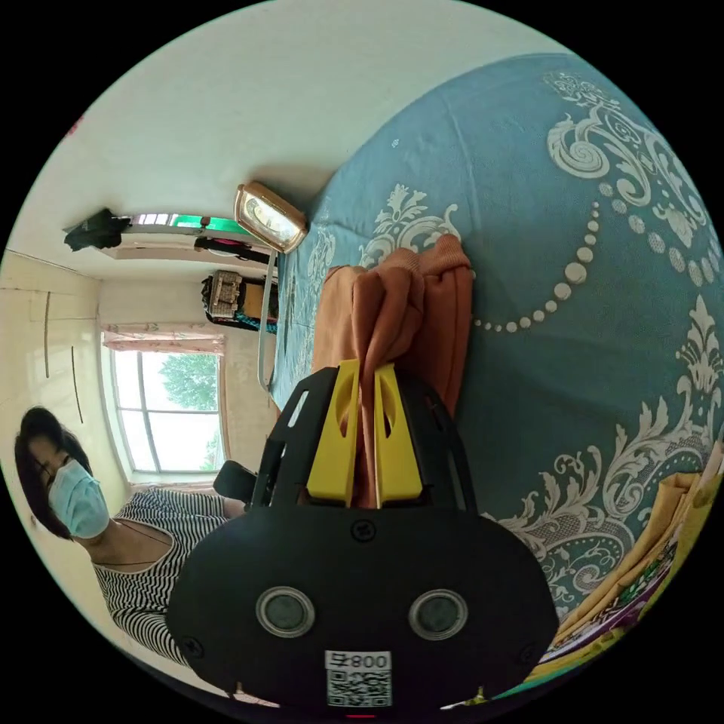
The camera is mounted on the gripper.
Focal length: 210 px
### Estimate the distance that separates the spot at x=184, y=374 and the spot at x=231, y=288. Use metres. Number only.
1.770

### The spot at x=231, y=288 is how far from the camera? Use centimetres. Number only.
192.7

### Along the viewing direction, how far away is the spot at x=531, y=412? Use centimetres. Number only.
14.6

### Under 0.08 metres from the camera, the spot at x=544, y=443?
No.

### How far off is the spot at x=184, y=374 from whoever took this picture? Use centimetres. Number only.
257.1

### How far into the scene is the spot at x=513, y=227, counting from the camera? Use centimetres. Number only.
15.0

